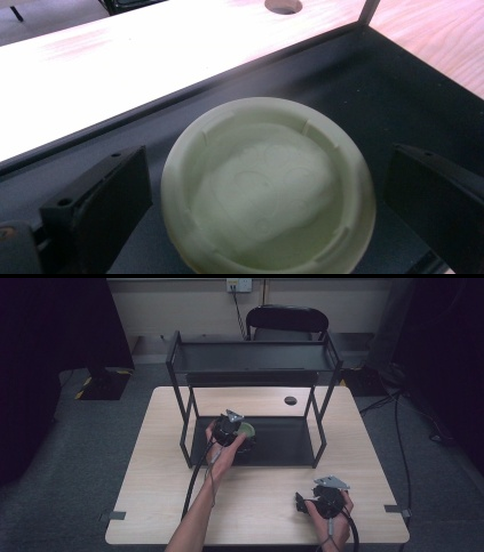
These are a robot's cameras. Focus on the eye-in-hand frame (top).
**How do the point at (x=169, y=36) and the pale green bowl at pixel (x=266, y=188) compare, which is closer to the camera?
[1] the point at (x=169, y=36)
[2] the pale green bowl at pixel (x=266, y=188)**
[2] the pale green bowl at pixel (x=266, y=188)

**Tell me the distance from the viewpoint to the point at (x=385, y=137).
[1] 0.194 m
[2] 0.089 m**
[1] 0.194 m

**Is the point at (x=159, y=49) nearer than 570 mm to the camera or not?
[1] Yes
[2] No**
[1] Yes

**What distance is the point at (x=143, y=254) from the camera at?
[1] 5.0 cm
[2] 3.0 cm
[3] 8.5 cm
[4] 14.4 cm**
[4] 14.4 cm

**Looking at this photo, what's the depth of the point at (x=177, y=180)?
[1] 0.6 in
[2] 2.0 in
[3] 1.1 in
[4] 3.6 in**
[4] 3.6 in

